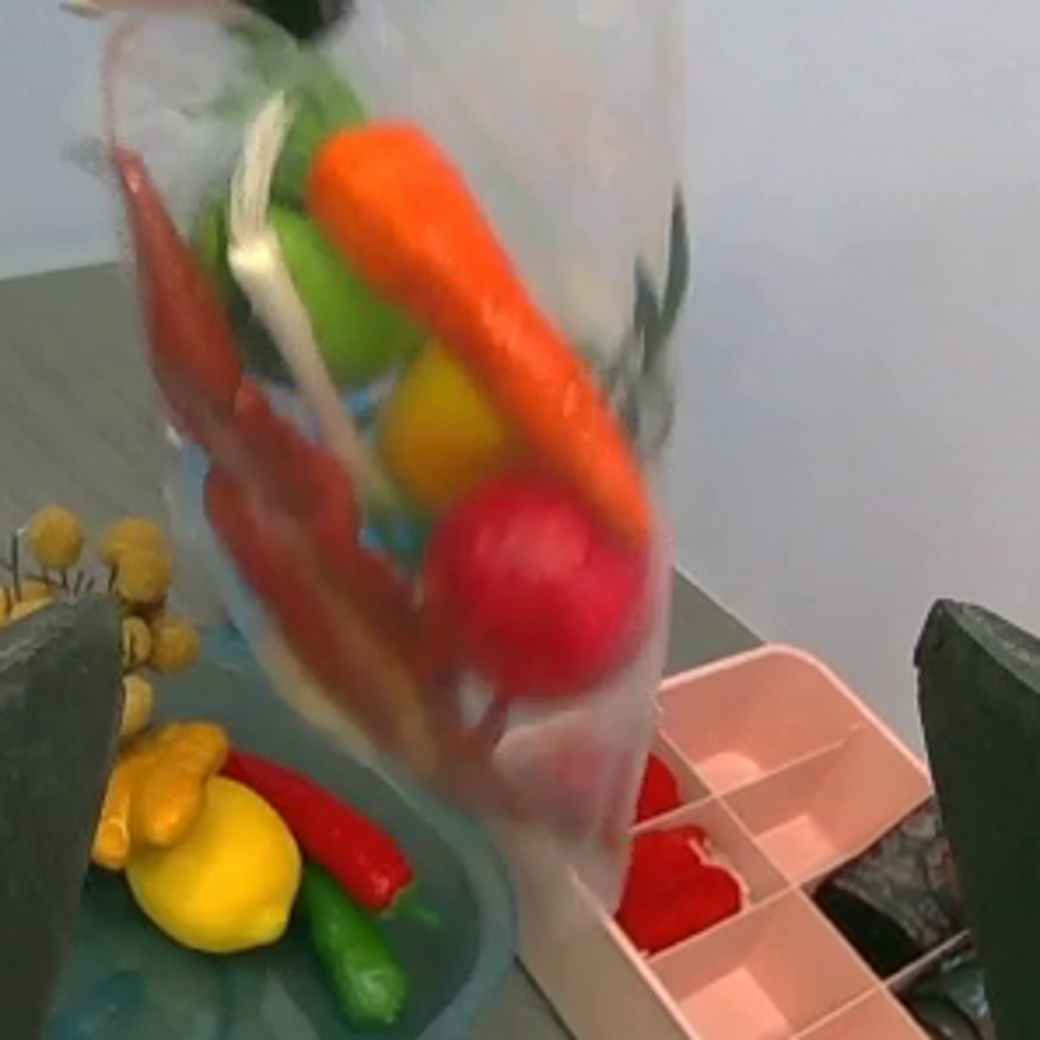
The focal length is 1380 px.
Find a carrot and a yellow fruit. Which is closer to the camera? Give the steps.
Carrot: pixel (390, 201), depth ≈ 37.0 cm
Yellow fruit: pixel (211, 891), depth ≈ 56.2 cm
Compare the depths: 37.0 < 56.2
Closer to the camera: carrot
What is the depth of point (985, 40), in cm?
73.0
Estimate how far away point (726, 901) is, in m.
0.634
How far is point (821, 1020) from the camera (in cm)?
64.8
